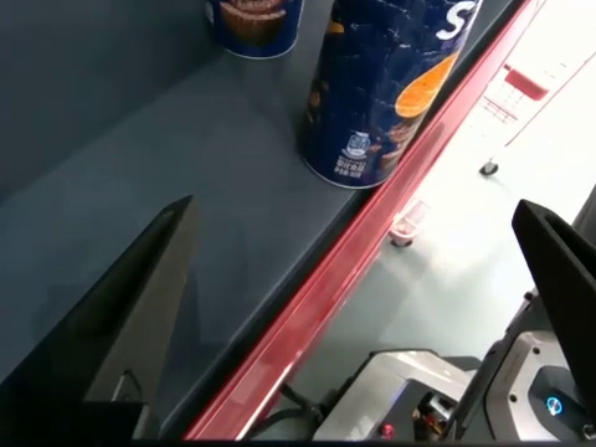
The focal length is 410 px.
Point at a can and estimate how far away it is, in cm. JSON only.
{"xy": [394, 39], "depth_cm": 16.5}
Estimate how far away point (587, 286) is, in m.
0.092
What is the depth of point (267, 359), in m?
0.206
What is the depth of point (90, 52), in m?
0.265
